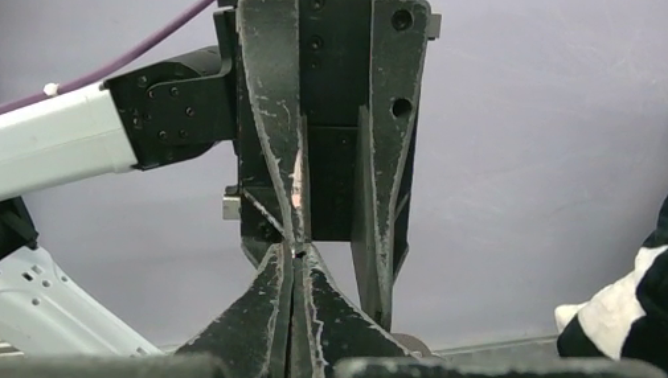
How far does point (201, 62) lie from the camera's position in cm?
31.1

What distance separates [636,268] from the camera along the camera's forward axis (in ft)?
1.973

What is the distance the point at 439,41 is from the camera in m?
0.673

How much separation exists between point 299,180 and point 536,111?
59.8 cm

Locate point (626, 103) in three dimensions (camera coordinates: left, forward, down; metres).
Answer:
(-0.360, 0.728, -0.106)

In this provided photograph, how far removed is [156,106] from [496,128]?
1.659ft

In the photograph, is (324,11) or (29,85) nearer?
(324,11)

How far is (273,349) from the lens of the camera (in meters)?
0.079

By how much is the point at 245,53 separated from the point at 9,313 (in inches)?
12.63

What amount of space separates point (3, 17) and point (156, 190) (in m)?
0.256

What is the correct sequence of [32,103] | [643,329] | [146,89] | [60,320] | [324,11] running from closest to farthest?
[324,11]
[146,89]
[32,103]
[60,320]
[643,329]

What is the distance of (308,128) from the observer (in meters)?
0.226

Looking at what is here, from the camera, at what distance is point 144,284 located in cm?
73.6

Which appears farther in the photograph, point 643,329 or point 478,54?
point 478,54

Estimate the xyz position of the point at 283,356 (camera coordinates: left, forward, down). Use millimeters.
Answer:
(7, 79, 23)

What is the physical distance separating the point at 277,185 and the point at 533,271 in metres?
0.683

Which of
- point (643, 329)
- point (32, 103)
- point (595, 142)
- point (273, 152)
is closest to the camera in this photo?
point (273, 152)

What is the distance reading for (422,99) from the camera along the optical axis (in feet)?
2.278

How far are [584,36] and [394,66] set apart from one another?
0.576m

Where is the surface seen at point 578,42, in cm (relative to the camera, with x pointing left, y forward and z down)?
(-28.9, 69.4, -17.3)

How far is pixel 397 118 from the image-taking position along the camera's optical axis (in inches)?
7.88

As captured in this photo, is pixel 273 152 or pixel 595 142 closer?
pixel 273 152

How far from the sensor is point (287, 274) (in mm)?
116
